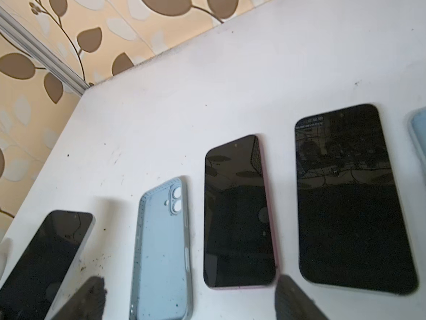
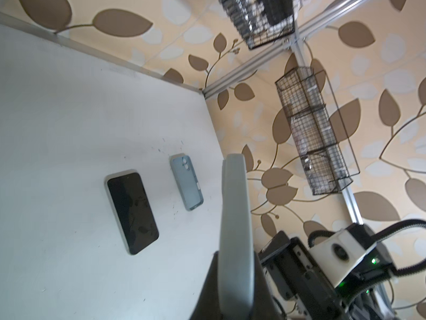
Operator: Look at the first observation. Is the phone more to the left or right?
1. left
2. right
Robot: 2
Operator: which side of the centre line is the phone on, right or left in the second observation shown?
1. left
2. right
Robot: 1
